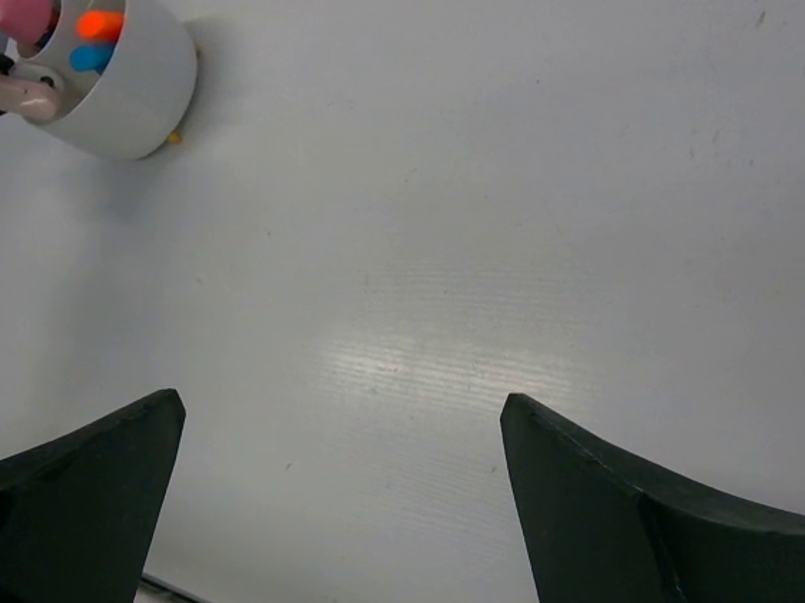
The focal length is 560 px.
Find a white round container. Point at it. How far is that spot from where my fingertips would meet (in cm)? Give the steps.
Where the fingertips would meet: pixel (338, 406), depth ≈ 14.9 cm
White round container: pixel (136, 102), depth ≈ 45.3 cm
Ahead = object depth − fingertip depth = 45.3 − 14.9 = 30.4 cm
Right of the fingertips ≈ -17.6 cm
Down from the fingertips ≈ -20.7 cm
Total distance = √(ahead² + right² + down²) = √(30.4² + (-17.6)² + (-20.7)²) = 40.8 cm
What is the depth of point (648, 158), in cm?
31.2
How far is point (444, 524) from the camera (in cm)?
33.2
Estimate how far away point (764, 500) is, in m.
0.26
